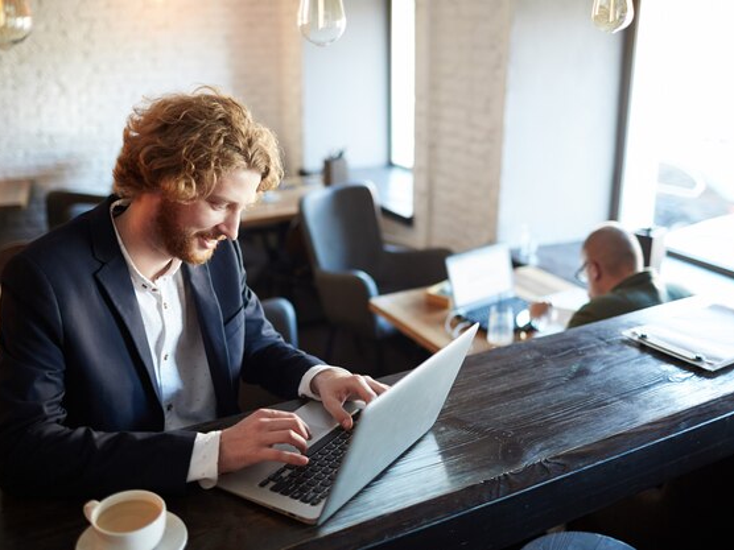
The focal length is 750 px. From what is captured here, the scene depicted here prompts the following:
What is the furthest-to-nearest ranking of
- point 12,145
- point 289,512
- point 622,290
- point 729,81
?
point 12,145
point 729,81
point 622,290
point 289,512

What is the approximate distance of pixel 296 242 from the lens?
417 centimetres

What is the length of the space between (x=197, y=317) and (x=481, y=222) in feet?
7.71

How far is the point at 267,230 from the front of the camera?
16.1ft

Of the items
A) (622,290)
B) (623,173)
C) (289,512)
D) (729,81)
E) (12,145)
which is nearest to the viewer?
(289,512)

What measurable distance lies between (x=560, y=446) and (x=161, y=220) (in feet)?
2.93

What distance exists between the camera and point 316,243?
3603mm

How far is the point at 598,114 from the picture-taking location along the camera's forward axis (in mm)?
3707

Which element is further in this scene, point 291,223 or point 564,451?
point 291,223

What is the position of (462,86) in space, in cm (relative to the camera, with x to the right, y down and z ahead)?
(48, -95, 378)

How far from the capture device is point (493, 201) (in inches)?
145

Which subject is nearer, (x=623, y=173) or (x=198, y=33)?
(x=623, y=173)

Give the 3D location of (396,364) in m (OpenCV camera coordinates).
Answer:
(0.16, 0.49, 4.07)

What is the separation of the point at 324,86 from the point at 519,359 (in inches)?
167

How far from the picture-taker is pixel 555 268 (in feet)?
11.3

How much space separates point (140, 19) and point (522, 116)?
3.04 m

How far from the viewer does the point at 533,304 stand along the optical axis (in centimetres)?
266

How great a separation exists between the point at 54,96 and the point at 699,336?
473 cm

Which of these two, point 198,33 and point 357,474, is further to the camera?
point 198,33

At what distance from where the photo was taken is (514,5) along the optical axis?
10.9 feet

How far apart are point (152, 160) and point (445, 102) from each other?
2711mm

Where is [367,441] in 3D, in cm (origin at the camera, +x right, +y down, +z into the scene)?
(0, 23, 104)

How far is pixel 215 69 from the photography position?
5590 mm
